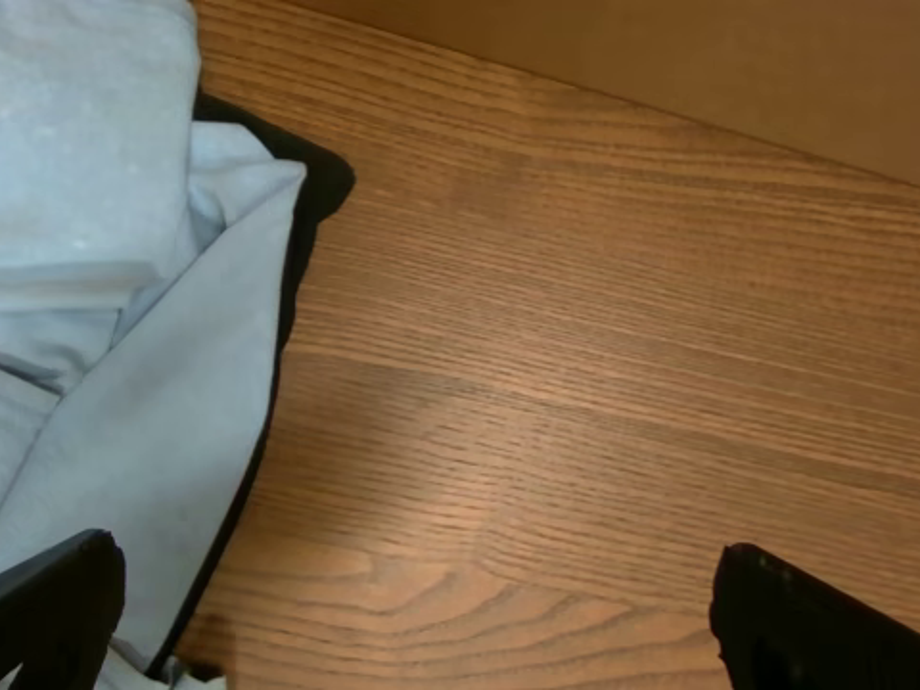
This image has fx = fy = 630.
Fingertips to the dark fabric @ [328, 184]: how far?

9.2 inches

